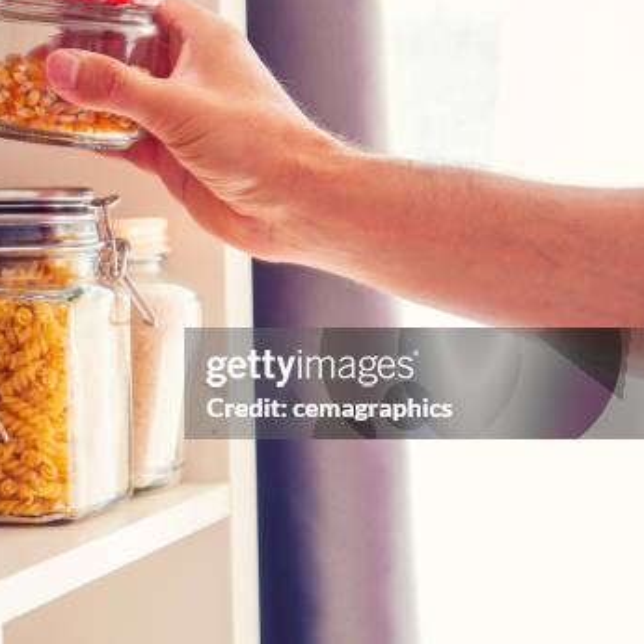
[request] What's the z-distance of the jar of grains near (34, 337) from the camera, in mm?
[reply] 1070 mm
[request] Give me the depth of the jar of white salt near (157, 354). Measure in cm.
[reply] 118.2 cm
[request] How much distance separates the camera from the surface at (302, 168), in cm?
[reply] 116.6 cm
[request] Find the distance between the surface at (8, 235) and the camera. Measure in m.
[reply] 1.091 m
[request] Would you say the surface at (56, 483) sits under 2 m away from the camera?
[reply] yep
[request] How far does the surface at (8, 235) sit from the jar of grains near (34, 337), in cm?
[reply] 5.3 cm
